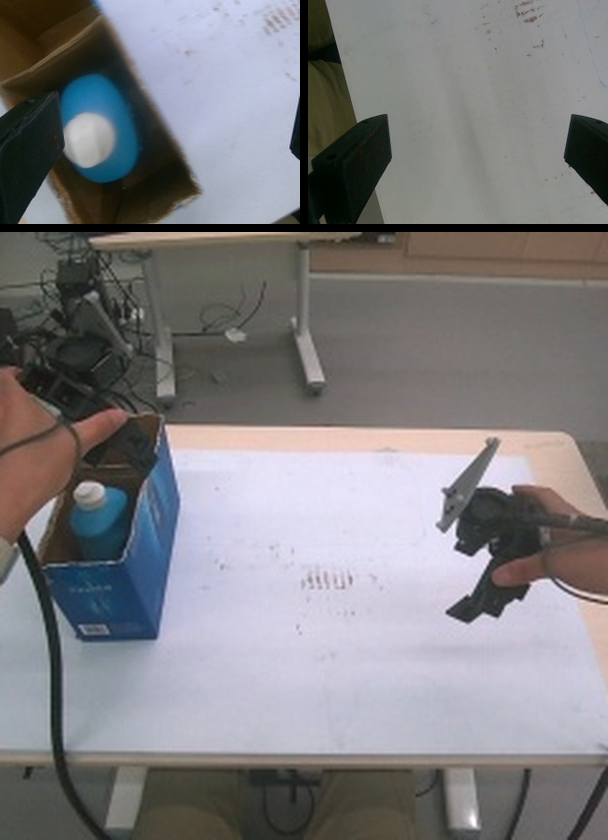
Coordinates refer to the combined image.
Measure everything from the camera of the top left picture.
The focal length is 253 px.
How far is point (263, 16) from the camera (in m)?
0.355
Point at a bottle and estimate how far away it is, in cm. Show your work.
Position in the image: (107, 101)
Edges: (84, 75), (110, 180)
Size in the image = √((110 - 84)² + (180 - 75)²) = 108 px
Real size ≈ 8.2 cm
Distance = focal length · real size / size in the image = 253 · 8.2 / 108 = 19.2 cm
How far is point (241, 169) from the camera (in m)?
0.339
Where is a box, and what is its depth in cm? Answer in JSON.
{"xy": [20, 10], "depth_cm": 28.3}
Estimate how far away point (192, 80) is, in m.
0.349
